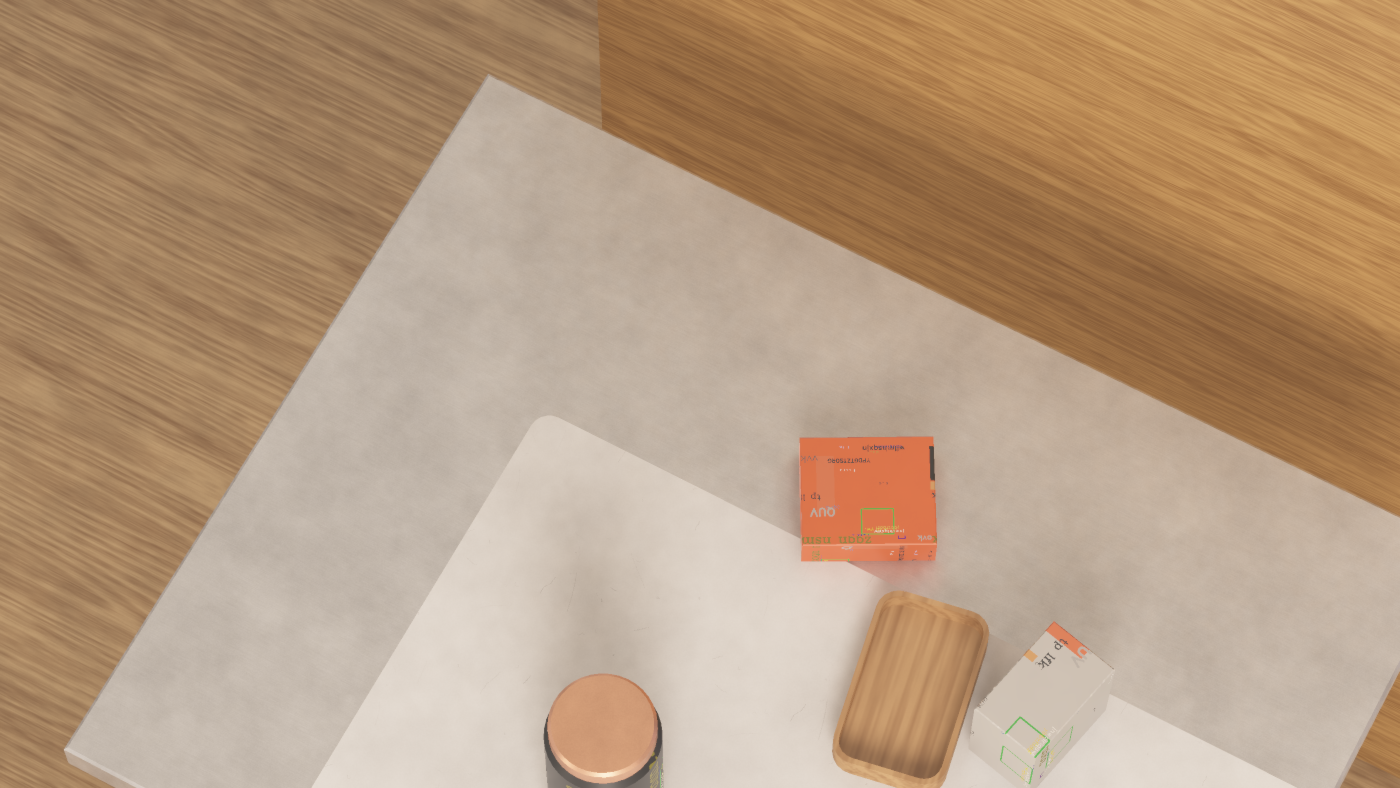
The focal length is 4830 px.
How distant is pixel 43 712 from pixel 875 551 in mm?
1102

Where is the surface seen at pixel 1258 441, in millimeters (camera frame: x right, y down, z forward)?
(404, 34, 3500)

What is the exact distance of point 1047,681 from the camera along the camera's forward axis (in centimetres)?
295.9

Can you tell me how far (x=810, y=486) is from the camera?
3.061 metres

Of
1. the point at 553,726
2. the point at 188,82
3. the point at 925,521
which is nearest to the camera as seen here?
the point at 553,726

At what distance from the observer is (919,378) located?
3.122 metres

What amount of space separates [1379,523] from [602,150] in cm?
56.4

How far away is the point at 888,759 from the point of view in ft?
9.887

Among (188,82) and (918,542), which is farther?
(188,82)

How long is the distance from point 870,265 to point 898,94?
0.667ft

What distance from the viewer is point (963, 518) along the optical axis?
121.36 inches

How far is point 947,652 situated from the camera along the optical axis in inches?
119.77

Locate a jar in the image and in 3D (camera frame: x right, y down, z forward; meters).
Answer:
(603, 736), at (-0.057, 0.203, 2.865)

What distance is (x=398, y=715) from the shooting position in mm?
3028

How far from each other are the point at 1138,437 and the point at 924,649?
203mm

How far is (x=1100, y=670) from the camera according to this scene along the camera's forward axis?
296.2cm

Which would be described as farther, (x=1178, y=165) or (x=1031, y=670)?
(x=1178, y=165)

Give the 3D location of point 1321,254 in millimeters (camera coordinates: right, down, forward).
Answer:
(412, -92, 3202)
